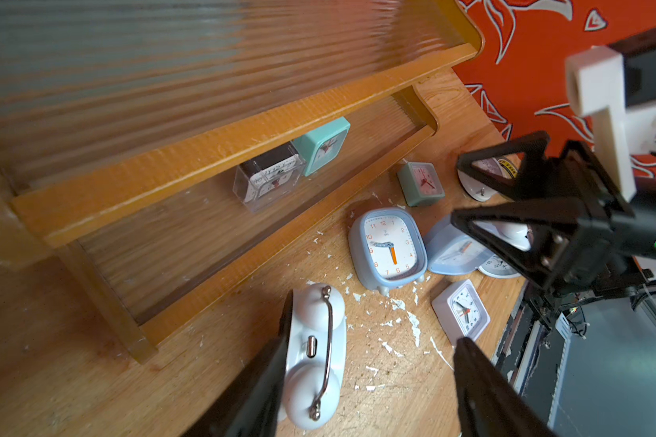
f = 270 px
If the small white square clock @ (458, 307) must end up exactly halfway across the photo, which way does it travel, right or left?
left
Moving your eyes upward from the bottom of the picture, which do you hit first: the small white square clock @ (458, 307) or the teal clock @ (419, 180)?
the small white square clock
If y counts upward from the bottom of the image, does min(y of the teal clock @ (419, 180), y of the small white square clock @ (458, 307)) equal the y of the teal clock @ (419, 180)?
no
